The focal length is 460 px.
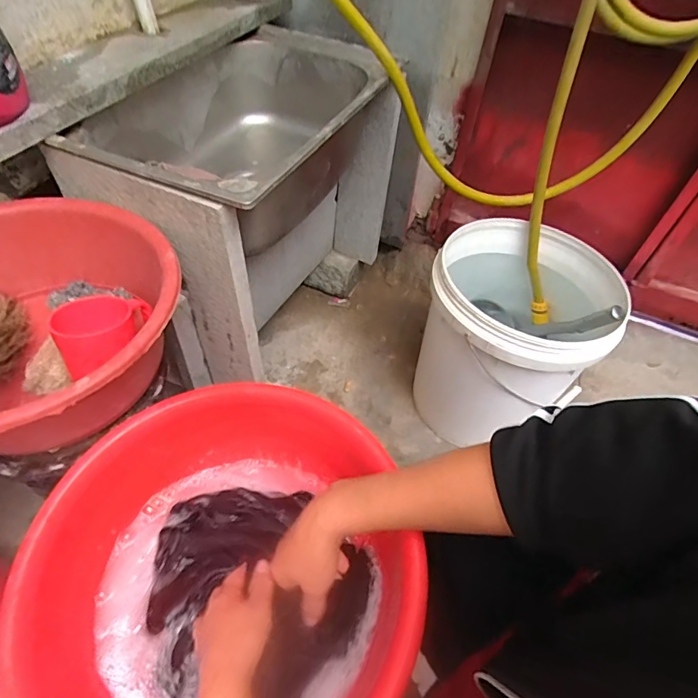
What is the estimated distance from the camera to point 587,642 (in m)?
0.27

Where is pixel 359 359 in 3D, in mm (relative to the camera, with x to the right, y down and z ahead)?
(24, 24, 1085)

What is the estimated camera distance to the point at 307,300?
1203 mm

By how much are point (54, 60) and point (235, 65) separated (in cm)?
31.8

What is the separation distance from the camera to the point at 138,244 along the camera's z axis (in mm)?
605

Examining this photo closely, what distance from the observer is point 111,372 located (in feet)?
1.47

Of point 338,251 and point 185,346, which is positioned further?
point 338,251

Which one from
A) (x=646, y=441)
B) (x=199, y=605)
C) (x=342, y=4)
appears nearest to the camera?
(x=646, y=441)

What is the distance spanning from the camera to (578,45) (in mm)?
659

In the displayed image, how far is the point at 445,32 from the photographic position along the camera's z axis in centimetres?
92.2

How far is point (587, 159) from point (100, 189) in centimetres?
94.7

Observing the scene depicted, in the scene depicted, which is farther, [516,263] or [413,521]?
[516,263]

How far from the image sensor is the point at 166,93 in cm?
78.5

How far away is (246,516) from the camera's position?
0.54 m

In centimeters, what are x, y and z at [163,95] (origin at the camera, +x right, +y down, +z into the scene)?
(-31.6, -43.0, 77.8)

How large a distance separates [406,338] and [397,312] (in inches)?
3.43

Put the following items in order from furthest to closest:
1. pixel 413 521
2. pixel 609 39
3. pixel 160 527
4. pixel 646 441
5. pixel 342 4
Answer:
pixel 609 39 > pixel 342 4 > pixel 160 527 > pixel 413 521 > pixel 646 441

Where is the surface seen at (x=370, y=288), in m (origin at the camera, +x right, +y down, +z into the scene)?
(0.061, -0.171, 1.287)

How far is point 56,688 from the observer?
1.297ft

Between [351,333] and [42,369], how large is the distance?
70.6cm

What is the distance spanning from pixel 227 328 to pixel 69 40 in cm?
48.7

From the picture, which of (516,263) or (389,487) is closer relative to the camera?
(389,487)

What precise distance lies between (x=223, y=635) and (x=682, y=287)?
116.8 centimetres
